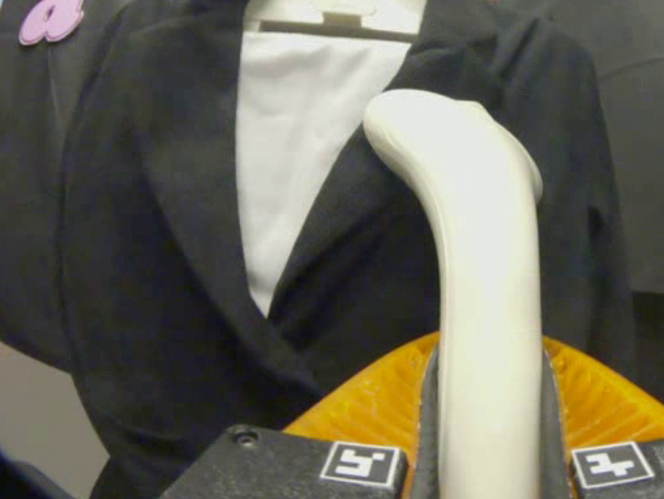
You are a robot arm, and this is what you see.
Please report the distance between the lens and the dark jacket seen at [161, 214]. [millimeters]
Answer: That's 224mm.
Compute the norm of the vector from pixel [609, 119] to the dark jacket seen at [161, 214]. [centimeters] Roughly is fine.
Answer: That's roughly 65cm.
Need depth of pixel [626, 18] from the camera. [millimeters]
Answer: 456mm, roughly.
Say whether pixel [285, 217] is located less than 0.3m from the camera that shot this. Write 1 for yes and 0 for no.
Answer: 1
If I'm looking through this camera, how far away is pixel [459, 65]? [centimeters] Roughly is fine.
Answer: Somewhere near 20cm.
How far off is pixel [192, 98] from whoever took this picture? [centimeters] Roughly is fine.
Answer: It's roughly 23cm from the lens.
